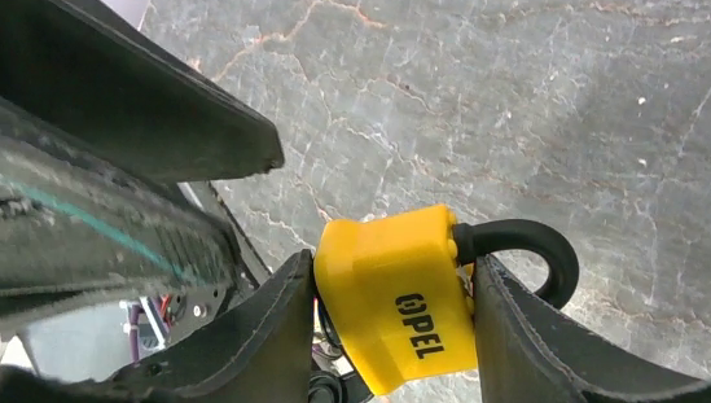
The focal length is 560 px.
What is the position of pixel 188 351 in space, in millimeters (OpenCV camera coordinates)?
(-25, 22, 85)

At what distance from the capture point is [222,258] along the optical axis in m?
0.111

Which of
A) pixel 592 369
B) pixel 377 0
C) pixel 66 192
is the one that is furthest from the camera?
pixel 377 0

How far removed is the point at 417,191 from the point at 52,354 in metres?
0.561

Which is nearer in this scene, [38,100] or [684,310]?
[38,100]

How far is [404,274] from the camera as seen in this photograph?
13.4 cm

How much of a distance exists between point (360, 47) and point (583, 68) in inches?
6.05

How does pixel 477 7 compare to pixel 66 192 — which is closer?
pixel 66 192

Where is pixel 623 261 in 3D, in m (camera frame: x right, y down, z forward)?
(0.112, 0.025, 0.223)

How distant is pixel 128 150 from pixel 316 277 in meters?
0.057

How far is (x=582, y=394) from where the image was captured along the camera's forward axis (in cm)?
5.9

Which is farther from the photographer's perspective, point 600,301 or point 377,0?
point 377,0

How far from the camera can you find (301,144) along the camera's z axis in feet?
1.278

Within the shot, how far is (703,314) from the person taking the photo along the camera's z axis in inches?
7.86

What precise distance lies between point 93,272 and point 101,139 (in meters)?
0.045

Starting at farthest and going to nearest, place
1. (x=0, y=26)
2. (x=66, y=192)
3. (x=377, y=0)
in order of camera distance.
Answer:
(x=377, y=0) → (x=0, y=26) → (x=66, y=192)

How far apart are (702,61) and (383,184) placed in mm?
175

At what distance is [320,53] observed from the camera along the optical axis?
38.5cm

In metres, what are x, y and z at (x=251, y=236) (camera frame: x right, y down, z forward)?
(-0.075, 0.026, 0.419)

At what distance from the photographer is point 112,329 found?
0.565 meters

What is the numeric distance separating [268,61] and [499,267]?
1.113 feet

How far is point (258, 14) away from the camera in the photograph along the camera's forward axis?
449mm

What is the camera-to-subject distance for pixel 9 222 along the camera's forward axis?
0.347 feet
